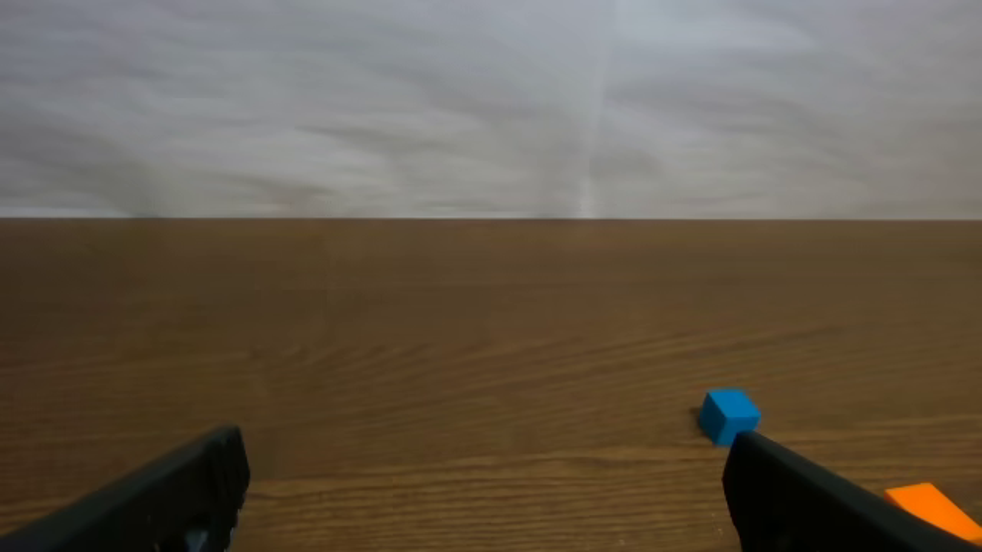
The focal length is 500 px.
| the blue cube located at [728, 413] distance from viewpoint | 330 millimeters |
